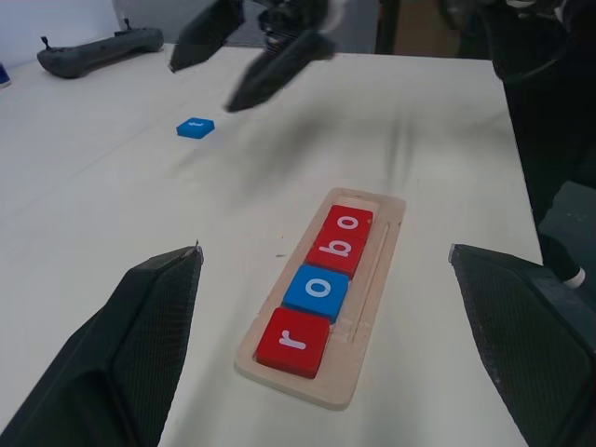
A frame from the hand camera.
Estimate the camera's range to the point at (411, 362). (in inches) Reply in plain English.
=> In this image, the depth of the point at (411, 362) is roughly 7 in.
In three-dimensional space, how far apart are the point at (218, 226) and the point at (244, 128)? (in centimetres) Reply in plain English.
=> The straight-line distance between the point at (218, 226) and the point at (244, 128) is 17 cm.
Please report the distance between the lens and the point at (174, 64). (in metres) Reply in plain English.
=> The point at (174, 64) appears at a camera distance of 0.30 m.
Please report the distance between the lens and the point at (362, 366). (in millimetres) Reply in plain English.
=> Along the camera's viewing axis, the point at (362, 366) is 176 mm out.
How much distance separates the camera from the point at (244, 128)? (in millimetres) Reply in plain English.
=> The estimated depth of the point at (244, 128) from the camera is 395 mm.
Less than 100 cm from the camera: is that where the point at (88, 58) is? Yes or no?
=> Yes
